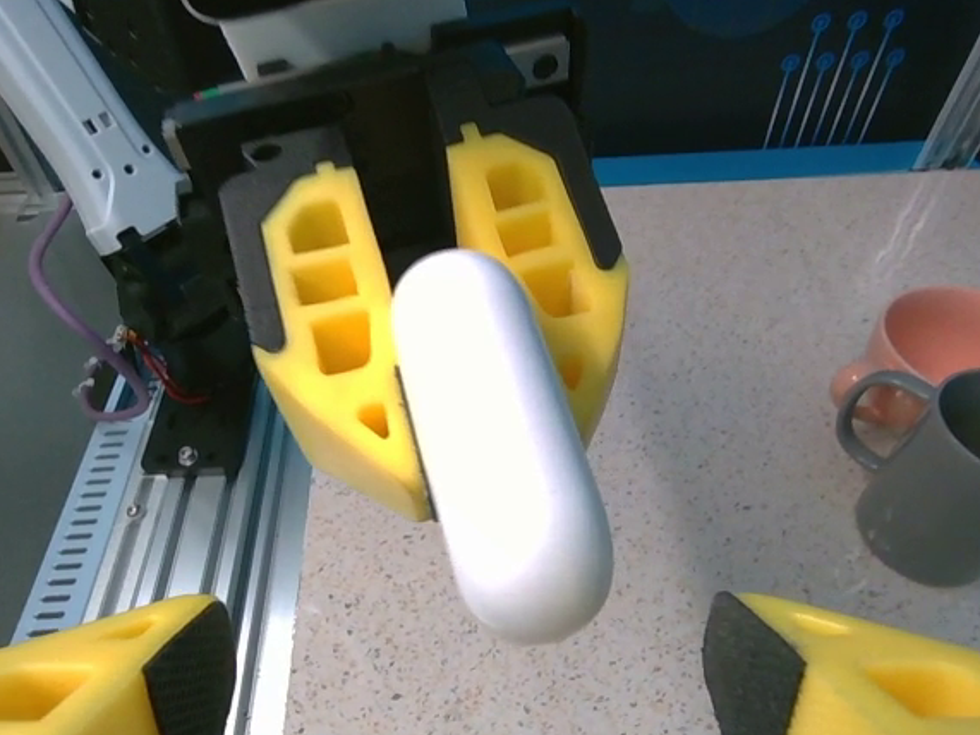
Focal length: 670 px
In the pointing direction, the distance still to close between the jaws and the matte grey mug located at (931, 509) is 23.4 cm.
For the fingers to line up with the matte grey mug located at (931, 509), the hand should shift 26.1 cm right.
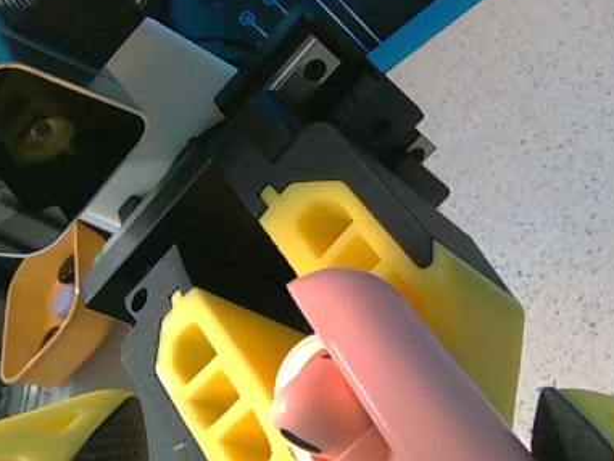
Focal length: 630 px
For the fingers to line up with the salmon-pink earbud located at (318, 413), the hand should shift 0.3 cm left.
